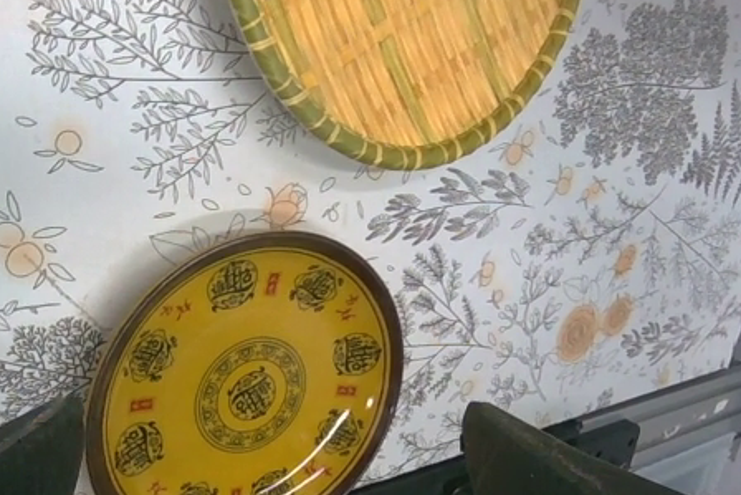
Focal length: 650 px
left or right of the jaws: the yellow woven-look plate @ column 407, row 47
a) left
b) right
b) right

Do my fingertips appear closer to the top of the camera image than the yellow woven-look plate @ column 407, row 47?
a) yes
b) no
b) no

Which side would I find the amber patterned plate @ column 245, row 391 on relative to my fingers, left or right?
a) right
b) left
b) left

